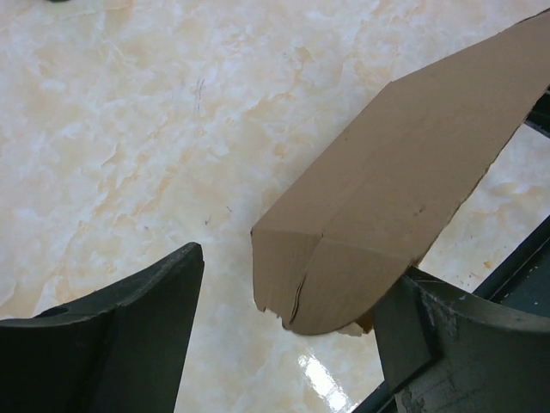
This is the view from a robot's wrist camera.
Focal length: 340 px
Input: What distance separates the point at [136, 47] from the camera?
1) 35.2 centimetres
2) 55.9 centimetres
Output: 1) 35.2 centimetres
Input: Of the two, the point at [390, 380] and the point at [253, 157], which one is farther back?
1) the point at [253, 157]
2) the point at [390, 380]
Output: 1) the point at [253, 157]
Input: How much distance separates the camera from the point at [296, 164]?
1) 31.8 centimetres
2) 65.2 centimetres
3) 133.8 centimetres
Output: 1) 31.8 centimetres
Input: Which is farther away in this picture, the point at [56, 392] or the point at [271, 353]?
1) the point at [271, 353]
2) the point at [56, 392]
Output: 1) the point at [271, 353]
